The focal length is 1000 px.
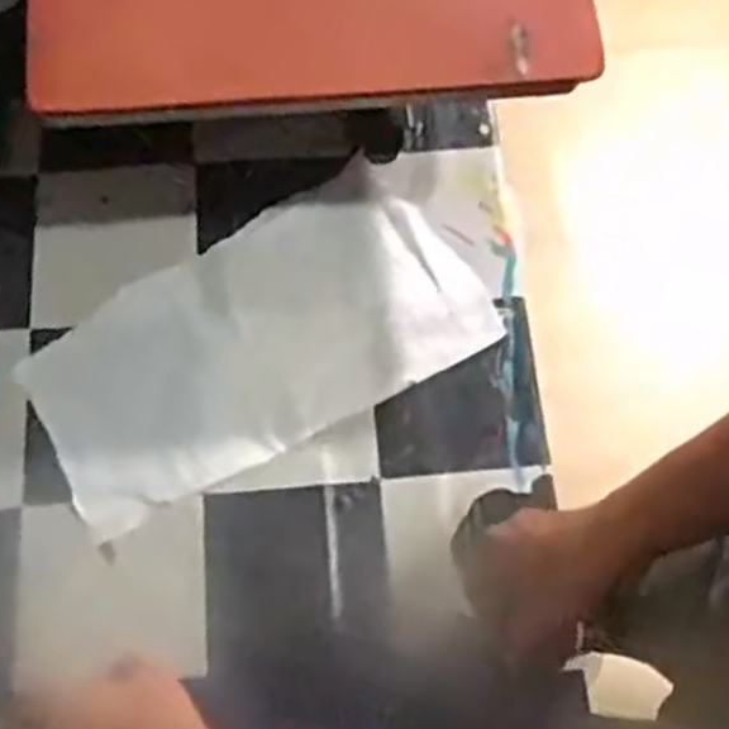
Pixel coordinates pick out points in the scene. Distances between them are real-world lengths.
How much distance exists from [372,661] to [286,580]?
0.081 m

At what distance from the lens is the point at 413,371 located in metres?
0.751

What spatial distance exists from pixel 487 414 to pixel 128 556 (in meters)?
0.276

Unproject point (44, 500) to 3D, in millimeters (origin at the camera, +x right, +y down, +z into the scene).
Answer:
(-224, 96, 704)

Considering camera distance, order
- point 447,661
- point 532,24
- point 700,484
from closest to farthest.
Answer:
point 700,484
point 447,661
point 532,24

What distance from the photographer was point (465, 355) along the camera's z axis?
752mm

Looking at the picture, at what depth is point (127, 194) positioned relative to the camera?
2.678ft

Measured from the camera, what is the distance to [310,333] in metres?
0.754

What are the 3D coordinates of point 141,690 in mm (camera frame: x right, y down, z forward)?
(-132, 193, 594)

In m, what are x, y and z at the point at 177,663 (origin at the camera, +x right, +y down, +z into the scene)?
(-0.122, 0.195, 0.655)

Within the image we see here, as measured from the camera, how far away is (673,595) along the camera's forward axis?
0.614 metres

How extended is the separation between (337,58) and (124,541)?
0.461 metres

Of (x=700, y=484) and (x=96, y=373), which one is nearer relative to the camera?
(x=700, y=484)

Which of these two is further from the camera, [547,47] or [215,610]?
[547,47]

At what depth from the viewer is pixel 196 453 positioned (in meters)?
0.718

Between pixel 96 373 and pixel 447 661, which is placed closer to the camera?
pixel 447 661

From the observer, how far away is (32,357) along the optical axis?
739 mm

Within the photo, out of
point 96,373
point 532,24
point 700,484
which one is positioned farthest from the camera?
point 532,24

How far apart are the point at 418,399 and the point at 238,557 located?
17.4 centimetres

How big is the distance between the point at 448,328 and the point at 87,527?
0.300 m

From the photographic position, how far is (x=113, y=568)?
0.685 meters

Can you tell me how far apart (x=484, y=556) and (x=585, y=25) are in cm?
48.9

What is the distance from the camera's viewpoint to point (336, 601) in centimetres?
68.6
